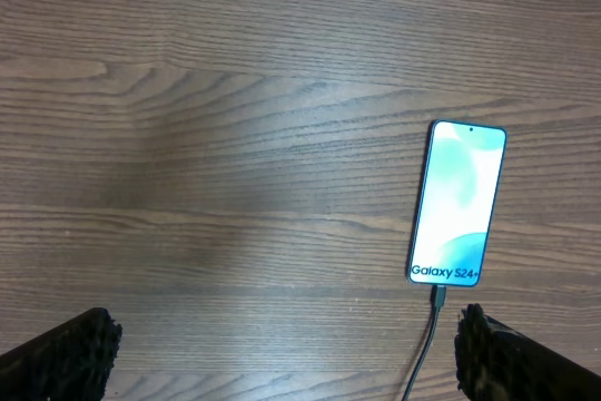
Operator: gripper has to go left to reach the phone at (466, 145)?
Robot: no
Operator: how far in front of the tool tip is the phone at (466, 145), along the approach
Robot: approximately 25cm
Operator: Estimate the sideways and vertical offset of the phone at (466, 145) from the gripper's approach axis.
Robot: right 16cm, down 3cm
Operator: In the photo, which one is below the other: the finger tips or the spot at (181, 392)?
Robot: the spot at (181, 392)
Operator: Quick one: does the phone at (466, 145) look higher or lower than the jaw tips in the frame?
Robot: higher
